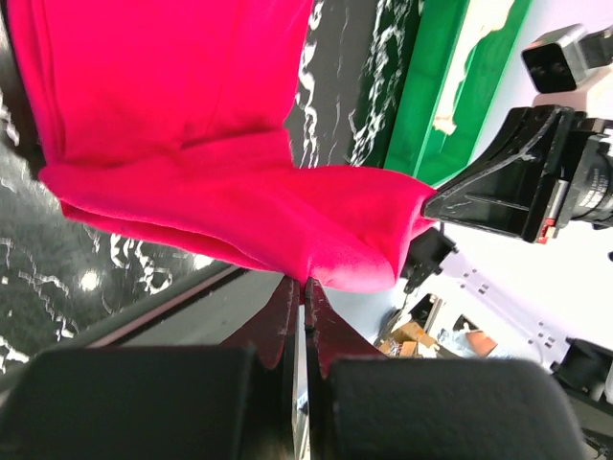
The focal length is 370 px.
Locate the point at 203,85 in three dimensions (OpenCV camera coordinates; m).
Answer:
(-0.083, -0.117, 0.294)

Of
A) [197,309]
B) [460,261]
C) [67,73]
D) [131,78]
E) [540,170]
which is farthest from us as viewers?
[460,261]

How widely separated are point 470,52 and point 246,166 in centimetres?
52.9

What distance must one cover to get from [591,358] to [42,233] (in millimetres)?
614

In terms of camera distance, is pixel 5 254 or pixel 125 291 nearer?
pixel 5 254

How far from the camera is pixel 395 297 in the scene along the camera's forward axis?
3.366 ft

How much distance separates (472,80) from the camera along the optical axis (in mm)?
668

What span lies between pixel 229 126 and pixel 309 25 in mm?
128

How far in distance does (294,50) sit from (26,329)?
0.326 meters

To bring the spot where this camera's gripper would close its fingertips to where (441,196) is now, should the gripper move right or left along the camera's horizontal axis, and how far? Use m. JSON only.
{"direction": "right", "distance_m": 0.103}

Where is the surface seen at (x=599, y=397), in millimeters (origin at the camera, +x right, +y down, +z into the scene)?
(351, 197, 446)

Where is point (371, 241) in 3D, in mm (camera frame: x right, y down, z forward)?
(40, 5, 237)

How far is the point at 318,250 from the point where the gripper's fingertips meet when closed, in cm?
2.9

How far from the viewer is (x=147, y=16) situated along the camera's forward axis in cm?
23.7

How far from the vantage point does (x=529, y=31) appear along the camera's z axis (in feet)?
2.004

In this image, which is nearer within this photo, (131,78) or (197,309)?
(131,78)

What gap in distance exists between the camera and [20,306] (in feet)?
0.911

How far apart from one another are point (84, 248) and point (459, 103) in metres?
0.665

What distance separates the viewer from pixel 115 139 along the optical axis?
0.262 metres

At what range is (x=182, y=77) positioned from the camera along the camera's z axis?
0.278 meters

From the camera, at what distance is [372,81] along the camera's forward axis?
18.71 inches

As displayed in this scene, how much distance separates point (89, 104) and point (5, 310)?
0.165 m

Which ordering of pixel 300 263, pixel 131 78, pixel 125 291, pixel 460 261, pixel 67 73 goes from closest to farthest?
pixel 300 263, pixel 67 73, pixel 131 78, pixel 125 291, pixel 460 261

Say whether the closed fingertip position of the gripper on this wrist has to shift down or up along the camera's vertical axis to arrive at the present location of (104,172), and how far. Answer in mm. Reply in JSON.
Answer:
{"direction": "up", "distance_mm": 60}

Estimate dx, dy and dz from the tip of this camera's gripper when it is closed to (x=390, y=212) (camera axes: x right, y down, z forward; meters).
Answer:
(0.059, -0.034, 0.112)

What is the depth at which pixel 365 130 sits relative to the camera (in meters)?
0.517

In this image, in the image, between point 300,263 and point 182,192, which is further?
point 182,192
